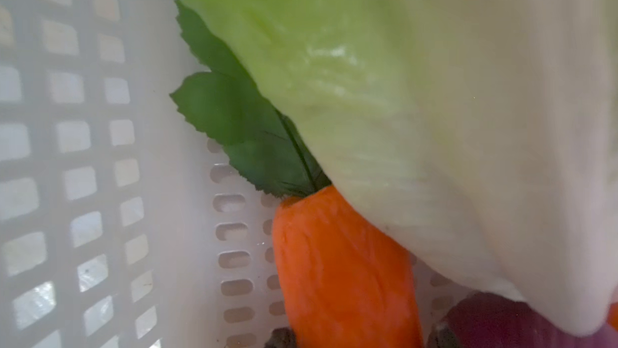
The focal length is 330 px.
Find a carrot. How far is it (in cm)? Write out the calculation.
Location: (350, 313)
Edge pixels: (296, 340), (419, 323)
Size in the image = sqrt((419 - 296)^2 + (340 - 323)^2) = 124 px
Real size ≈ 3.2 cm
Depth = focal length * real size / size in the image = 330 * 3.2 / 124 = 8.5 cm
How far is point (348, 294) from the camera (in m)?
0.081
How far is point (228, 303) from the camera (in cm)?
12.4
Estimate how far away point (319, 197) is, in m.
0.085
